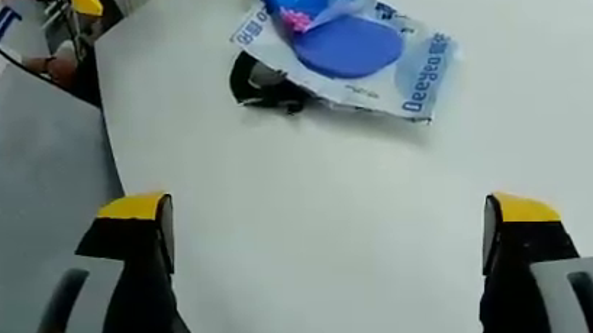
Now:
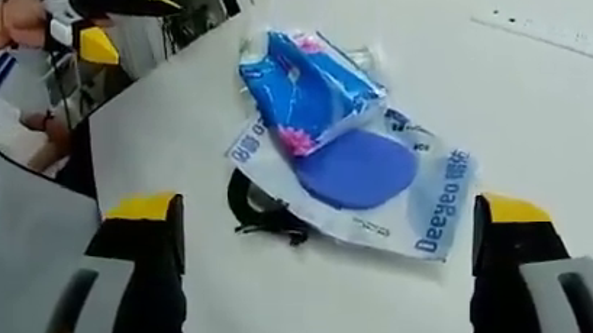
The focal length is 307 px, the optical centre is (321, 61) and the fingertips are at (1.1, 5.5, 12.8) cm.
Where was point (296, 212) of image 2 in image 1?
[294, 79]
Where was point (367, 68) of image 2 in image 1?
out of view
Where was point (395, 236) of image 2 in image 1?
[383, 98]
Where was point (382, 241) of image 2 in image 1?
[371, 102]
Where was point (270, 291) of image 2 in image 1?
[266, 158]
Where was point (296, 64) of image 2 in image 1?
out of view
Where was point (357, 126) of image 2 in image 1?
[350, 12]
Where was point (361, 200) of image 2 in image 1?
[353, 70]
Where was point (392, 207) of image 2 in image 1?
[381, 76]
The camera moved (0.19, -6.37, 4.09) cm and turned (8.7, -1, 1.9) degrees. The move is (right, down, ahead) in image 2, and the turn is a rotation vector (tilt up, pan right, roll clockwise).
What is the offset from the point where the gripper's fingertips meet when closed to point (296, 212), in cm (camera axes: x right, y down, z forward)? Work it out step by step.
Same point in image 1: (294, 79)
Lens distortion: too large to triangulate
Depth by eye ~ 22.4 cm
Right of the camera ~ -2.0 cm
Down from the camera ~ 12.1 cm
From the fingertips = (right, down, depth) - fingertips = (-2.0, 12.1, 22.4) - (1.1, 5.5, 12.8) = (-3.1, 6.6, 9.6) cm
Between the fingers? no
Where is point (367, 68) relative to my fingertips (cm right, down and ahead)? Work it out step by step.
Same point in image 1: out of view, so can't triangulate
Depth by eye ~ 35.2 cm
Right of the camera = (x - centre x) * depth / focal length = (367 - 321) * 35.2 / 307 = 5.3 cm
Down from the camera = (y - centre y) * depth / focal length = (68 - 61) * 35.2 / 307 = 0.8 cm
From the fingertips = (right, down, depth) - fingertips = (5.3, 0.8, 35.2) - (1.1, 5.5, 12.8) = (4.2, -4.7, 22.4) cm
Between the fingers? no
